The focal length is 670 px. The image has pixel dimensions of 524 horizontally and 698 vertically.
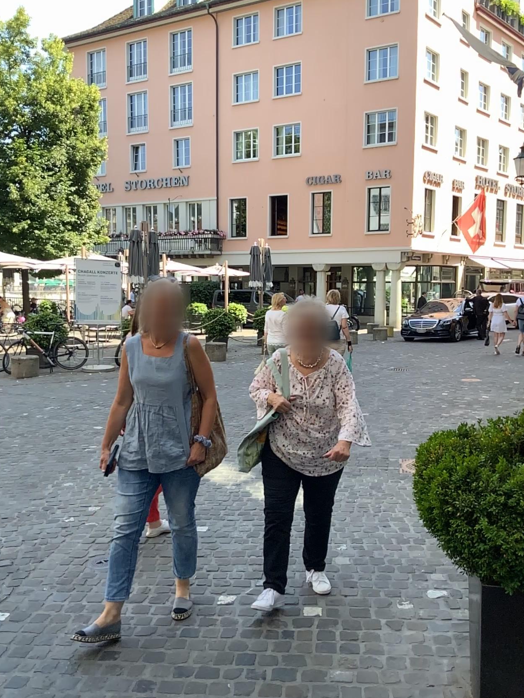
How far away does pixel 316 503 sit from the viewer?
341 cm

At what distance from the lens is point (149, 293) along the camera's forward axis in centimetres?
306

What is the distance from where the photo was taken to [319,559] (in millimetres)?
3472

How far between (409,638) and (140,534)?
135 cm

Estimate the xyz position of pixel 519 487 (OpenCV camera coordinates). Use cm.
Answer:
(80, 43, 206)

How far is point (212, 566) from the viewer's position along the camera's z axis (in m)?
3.84

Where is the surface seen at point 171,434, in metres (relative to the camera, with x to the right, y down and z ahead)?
(-0.42, 0.40, 3.12)

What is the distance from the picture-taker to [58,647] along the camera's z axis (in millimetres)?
3017

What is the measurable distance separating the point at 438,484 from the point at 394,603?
4.26 feet

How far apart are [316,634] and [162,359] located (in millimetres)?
1444

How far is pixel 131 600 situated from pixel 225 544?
0.89 m

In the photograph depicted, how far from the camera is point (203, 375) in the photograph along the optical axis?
3247 mm

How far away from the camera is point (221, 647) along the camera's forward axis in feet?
9.70

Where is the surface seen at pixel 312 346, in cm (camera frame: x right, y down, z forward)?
(25, -1, 333)

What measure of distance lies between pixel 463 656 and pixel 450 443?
3.59ft

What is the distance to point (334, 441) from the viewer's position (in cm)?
335

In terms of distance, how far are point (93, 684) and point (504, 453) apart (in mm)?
1860

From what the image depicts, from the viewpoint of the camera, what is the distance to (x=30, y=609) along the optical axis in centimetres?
339
